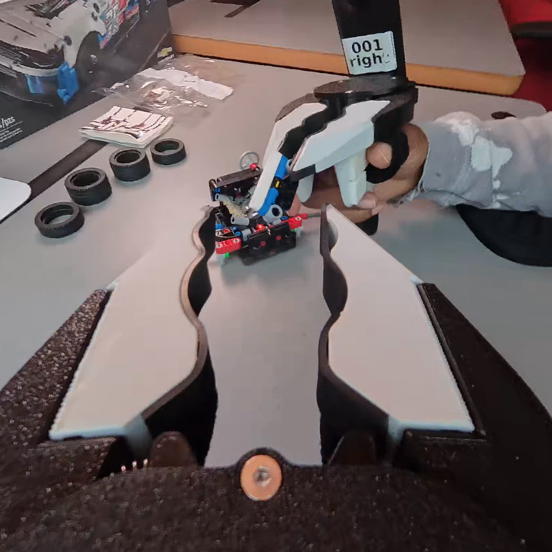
Checking the surface at (159, 256) against the car kit box at (60, 7), the farther from the camera turns out to be the car kit box at (60, 7).
Going straight from the sticker sheet at (126, 124) to the car kit box at (60, 7) covers 169 millimeters.
The sticker sheet at (126, 124) lies at roughly 490 millimeters from the camera.
Looking through the camera, the grey table at (12, 319) is about 297 millimeters away.
The distance from the camera to the surface at (335, 84) is 281 millimeters.
The depth gap between the surface at (304, 144) and the farther plastic bag at (174, 90) is 357 millimeters.
Of the surface at (30, 76) and the surface at (246, 257), the shallower in depth is the surface at (246, 257).
